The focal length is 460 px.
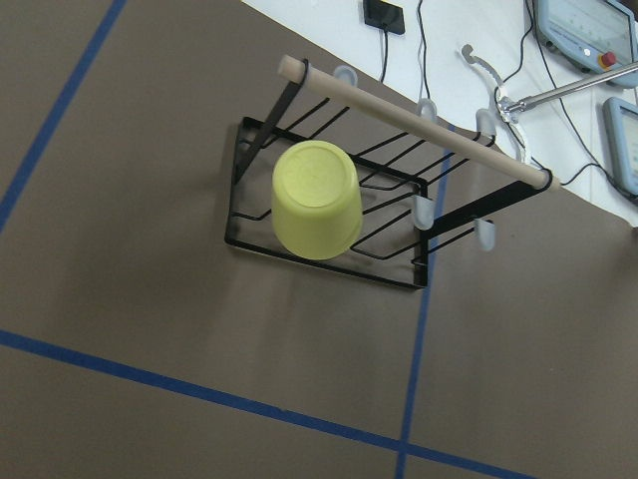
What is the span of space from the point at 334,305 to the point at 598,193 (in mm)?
686

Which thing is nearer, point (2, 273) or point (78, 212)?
point (2, 273)

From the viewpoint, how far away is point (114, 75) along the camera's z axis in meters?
0.433

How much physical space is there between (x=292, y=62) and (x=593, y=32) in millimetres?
996

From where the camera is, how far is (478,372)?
0.526 m

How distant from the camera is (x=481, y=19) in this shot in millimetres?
866

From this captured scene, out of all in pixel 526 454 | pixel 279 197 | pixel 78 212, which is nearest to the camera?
pixel 279 197

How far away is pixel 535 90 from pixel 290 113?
1.997ft

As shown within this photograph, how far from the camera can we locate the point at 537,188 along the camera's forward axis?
39.1 centimetres

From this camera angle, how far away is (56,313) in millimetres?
366

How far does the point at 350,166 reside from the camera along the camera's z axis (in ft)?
1.028

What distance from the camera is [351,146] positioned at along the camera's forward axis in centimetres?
53.0

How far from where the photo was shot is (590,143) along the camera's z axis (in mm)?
920

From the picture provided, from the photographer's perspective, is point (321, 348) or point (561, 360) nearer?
point (321, 348)

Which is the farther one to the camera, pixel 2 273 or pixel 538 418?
pixel 538 418

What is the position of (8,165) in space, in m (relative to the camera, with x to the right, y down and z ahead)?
(-0.255, -0.063, 0.378)

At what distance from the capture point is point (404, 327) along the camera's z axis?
49.9 cm

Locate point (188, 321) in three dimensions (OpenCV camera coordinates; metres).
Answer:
(-0.114, 0.071, 0.407)

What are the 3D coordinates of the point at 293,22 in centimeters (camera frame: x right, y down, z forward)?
(-3.7, -31.6, 66.8)

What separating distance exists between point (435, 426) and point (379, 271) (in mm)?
171

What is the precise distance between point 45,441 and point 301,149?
0.943 ft

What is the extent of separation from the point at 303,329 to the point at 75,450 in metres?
0.210

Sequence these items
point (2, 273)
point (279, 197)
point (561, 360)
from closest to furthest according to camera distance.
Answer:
point (279, 197)
point (2, 273)
point (561, 360)
